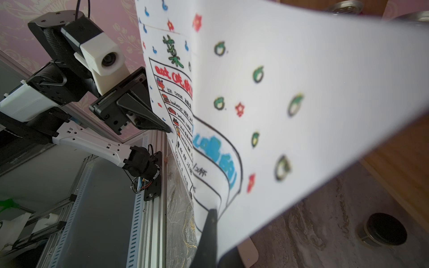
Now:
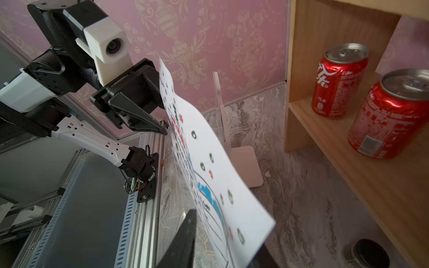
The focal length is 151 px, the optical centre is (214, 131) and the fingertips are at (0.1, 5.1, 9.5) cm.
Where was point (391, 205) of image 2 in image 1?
[402, 170]
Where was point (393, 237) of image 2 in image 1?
[407, 204]
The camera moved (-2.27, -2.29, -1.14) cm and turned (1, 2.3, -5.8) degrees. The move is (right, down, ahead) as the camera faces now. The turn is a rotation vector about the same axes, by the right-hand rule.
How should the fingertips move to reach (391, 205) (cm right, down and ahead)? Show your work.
In image 1: (402, 170)
Lens distortion: small, but non-square pixels can throw off triangulation
Depth ≈ 20.2 cm
Right of the camera ≈ 23.7 cm
Down from the camera ≈ 9.3 cm
Offset = (right, down, depth) - fingertips = (23.7, 9.3, 20.2) - (0.1, 5.1, 9.5) = (23.6, 4.2, 10.7) cm
Would the fingertips close on that exact spot? no
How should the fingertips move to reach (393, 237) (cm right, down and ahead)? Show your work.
In image 1: (407, 204)
Lens distortion: small, but non-square pixels can throw off triangulation
Depth ≈ 18.8 cm
Right of the camera ≈ 22.4 cm
Down from the camera ≈ 12.4 cm
Offset = (right, down, depth) - fingertips = (22.4, 12.4, 18.8) - (0.1, 5.1, 9.5) = (22.3, 7.3, 9.3) cm
Would the fingertips close on that exact spot? no
